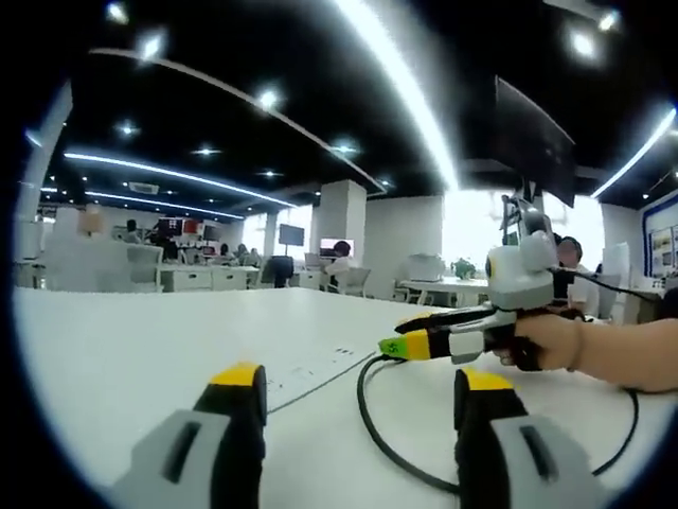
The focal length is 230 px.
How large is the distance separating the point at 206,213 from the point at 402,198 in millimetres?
5819

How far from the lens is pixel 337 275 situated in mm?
3365

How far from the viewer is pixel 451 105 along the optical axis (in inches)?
85.42

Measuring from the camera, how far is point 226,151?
330.6 centimetres

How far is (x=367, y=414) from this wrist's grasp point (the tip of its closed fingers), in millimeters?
69

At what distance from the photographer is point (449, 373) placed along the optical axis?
0.231 m

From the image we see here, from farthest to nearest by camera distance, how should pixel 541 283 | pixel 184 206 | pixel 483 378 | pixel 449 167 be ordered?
1. pixel 184 206
2. pixel 449 167
3. pixel 541 283
4. pixel 483 378

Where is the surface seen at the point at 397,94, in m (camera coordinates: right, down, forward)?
(0.530, -2.061, 2.178)

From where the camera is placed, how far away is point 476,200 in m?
4.385

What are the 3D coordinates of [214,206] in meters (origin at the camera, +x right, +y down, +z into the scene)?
(-4.194, -1.643, 5.589)

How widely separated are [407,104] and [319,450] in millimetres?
3194

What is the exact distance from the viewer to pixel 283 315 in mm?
483

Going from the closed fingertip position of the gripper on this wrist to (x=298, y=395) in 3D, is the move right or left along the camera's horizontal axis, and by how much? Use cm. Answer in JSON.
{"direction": "left", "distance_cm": 5.0}

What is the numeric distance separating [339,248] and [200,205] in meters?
4.928

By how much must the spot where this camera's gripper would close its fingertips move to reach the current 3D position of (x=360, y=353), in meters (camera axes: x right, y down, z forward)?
(0.011, 0.078, 0.171)

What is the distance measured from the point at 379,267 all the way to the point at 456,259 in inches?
75.30

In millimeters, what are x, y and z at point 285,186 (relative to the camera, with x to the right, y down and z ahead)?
(-1728, -1868, 5164)

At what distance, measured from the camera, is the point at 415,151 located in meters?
3.510

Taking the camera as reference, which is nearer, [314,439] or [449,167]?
[314,439]

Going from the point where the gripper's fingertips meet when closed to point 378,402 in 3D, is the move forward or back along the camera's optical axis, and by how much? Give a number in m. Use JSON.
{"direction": "forward", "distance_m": 0.054}

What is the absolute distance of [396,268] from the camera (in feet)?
17.639

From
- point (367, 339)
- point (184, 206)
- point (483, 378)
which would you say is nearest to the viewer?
point (483, 378)

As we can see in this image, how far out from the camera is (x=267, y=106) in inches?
80.12

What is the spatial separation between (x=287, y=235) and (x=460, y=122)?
11.318ft

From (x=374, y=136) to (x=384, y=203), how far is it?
2638 millimetres

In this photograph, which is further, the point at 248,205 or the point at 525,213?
the point at 248,205

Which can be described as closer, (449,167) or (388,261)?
(449,167)
